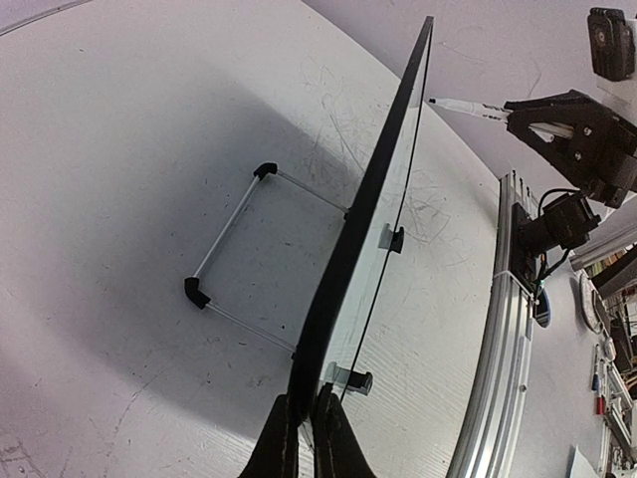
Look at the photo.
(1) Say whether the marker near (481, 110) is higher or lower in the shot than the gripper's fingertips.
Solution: higher
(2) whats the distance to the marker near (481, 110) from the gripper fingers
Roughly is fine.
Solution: roughly 23 cm
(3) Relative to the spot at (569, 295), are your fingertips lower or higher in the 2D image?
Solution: lower
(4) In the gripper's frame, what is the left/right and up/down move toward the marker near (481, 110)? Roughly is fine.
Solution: 13 cm right and 8 cm up
